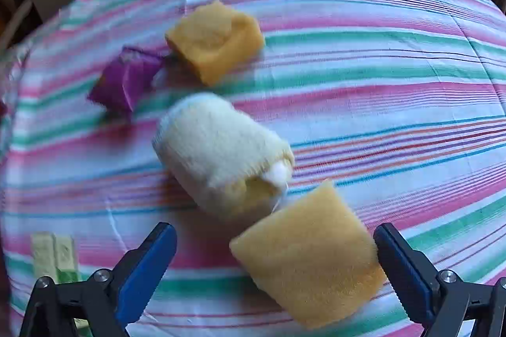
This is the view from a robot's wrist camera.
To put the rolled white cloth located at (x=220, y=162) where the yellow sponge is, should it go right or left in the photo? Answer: right
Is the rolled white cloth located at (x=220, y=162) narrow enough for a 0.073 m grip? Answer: yes
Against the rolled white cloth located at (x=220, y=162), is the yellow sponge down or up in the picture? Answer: down
